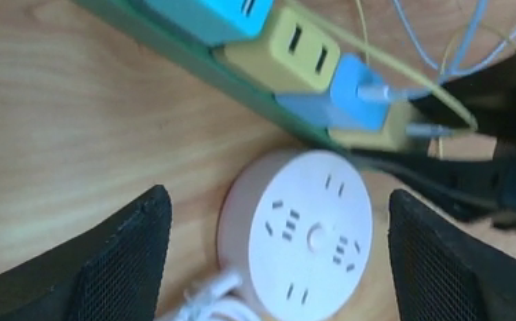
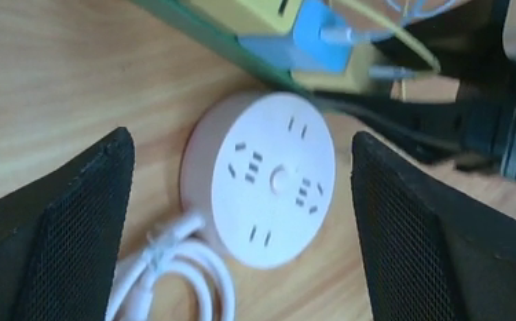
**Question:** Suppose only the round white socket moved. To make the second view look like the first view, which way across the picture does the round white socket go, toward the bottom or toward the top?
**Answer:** toward the bottom

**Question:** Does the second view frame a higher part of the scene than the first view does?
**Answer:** no

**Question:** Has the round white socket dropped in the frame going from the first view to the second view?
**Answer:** no

